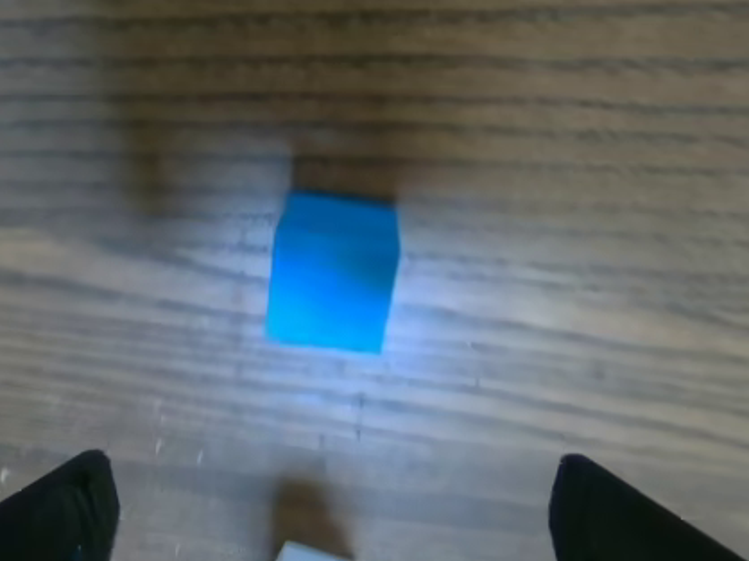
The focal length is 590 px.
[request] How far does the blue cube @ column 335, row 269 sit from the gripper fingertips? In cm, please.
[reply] 4.4 cm
